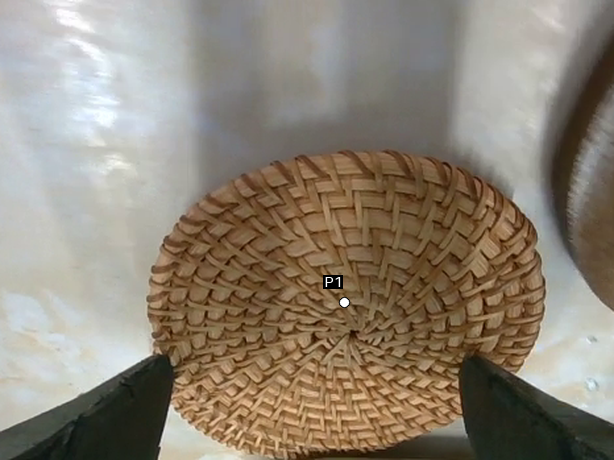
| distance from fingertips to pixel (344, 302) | 2.6 centimetres |
